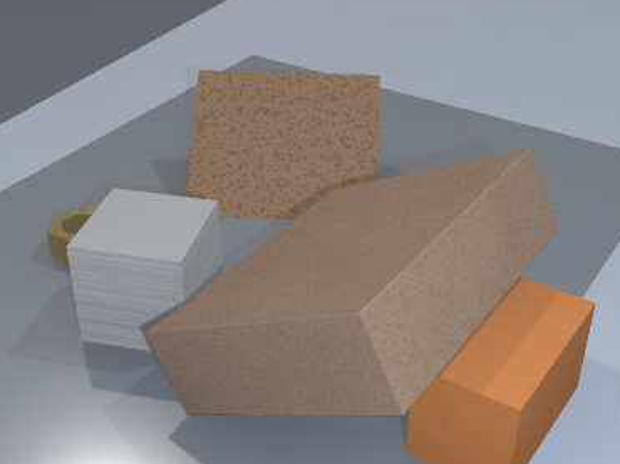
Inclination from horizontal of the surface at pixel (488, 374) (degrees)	0 deg
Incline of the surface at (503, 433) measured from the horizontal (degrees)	90 deg
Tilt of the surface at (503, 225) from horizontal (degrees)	62 deg
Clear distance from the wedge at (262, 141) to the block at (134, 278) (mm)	67 mm
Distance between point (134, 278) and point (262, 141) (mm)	168 mm
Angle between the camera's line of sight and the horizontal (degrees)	32 deg
